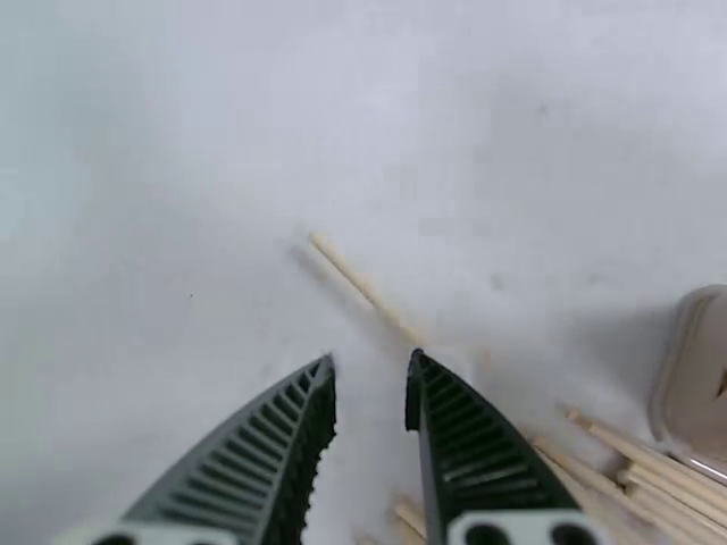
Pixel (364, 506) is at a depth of 7.1 in.
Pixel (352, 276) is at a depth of 8.0 in.
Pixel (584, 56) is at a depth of 9.2 in.
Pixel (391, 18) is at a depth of 9.3 in.
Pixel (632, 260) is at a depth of 8.2 in.
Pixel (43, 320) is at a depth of 7.7 in.
